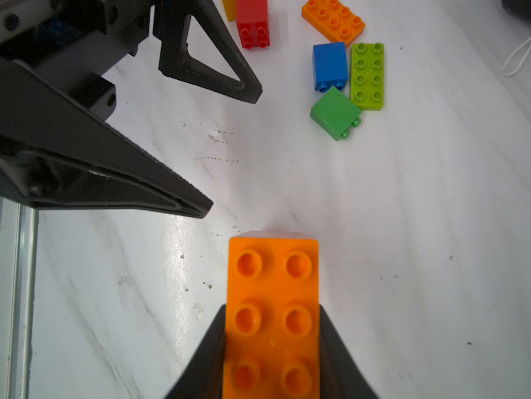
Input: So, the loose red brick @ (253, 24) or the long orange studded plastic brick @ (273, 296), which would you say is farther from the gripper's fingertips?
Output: The loose red brick
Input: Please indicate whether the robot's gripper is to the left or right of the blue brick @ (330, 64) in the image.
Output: Left
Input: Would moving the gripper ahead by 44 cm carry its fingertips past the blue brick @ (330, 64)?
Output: Yes
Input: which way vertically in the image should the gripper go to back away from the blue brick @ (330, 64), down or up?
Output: Down
